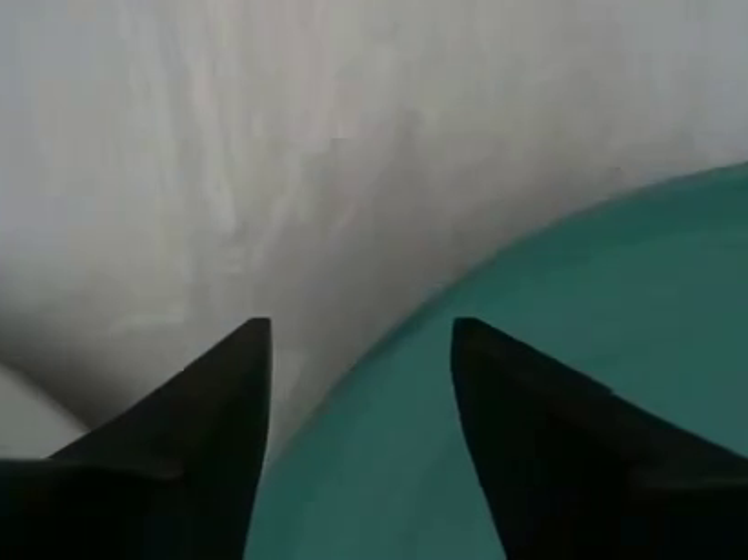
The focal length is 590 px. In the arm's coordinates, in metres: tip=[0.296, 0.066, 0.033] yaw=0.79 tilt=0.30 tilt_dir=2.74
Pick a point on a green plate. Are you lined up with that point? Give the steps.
Green plate: pixel (697, 290)
Where the gripper would land: (364, 305)
Offset right in the image ~ 0.079 m
Offset up in the image ~ 0.005 m
Image right, in the arm's axes = (cos(yaw), sin(yaw)) = (cos(0.79), sin(0.79)) = (0.704, 0.710)
Image up, in the arm's axes = (-sin(yaw), cos(yaw)) = (-0.710, 0.704)
Move = offset right * image right + offset up * image up = 0.079 * (0.704, 0.710) + 0.005 * (-0.710, 0.704) = (0.052, 0.060) m
Target = tip + move = (0.296, 0.066) + (0.052, 0.060) = (0.348, 0.126) m
Distance to move = sqrt(0.052**2 + 0.060**2) = 0.079 m
Lined up (within 0.02 m)? 0.079 >= 0.02, so no
